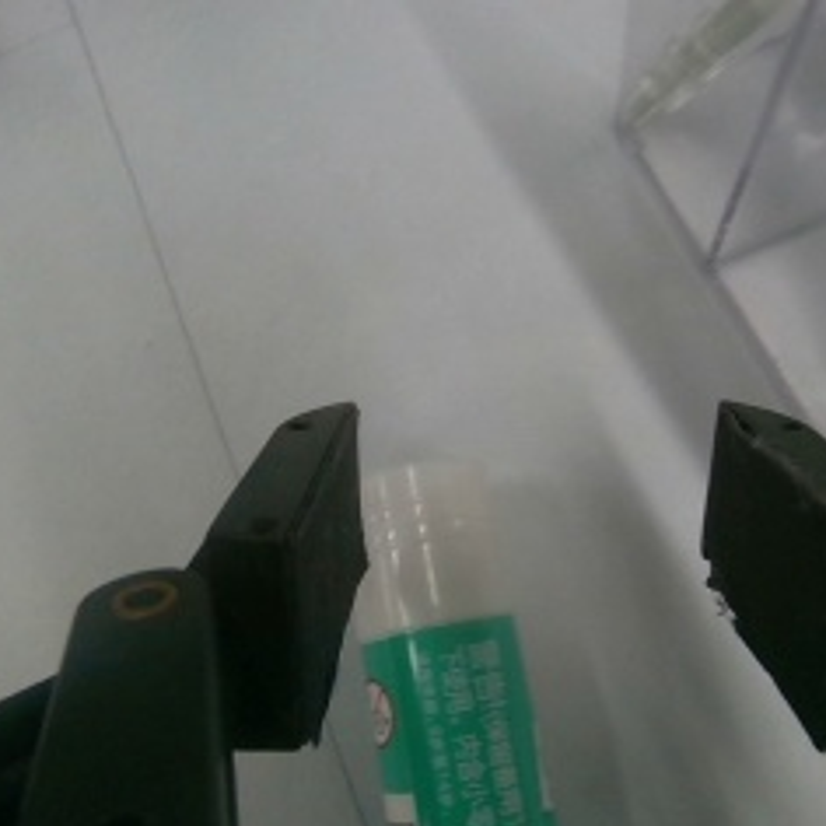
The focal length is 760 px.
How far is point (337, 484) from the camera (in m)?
0.087
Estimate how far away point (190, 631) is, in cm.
6.3
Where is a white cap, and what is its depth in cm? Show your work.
Pixel: (428, 579)
Edge pixels: (406, 466), (431, 625)
Size in pixels = √((431 - 406)² + (625 - 466)²) = 161 px
Real size ≈ 2.5 cm
Depth = focal length × real size / size in pixels = 760 × 2.5 / 161 = 11.8 cm
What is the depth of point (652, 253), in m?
0.153
